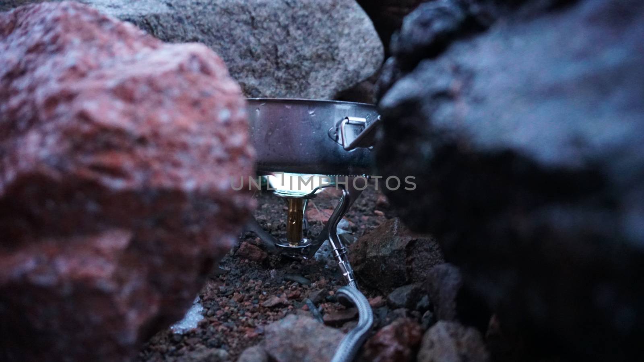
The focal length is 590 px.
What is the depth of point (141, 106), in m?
0.327
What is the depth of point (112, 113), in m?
0.319
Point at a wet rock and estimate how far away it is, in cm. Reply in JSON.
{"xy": [393, 256], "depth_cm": 51.8}
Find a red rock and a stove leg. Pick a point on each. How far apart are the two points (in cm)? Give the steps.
Red rock: pixel (452, 344), depth ≈ 37.7 cm
Stove leg: pixel (339, 243), depth ≈ 54.5 cm
Offset across the image ≈ 8.3 cm
Depth offset = 54.5 - 37.7 = 16.8 cm
Distance = √(offset across the image² + depth offset²) = √(8.3² + 16.8²) = 18.7 cm
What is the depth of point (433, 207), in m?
0.346
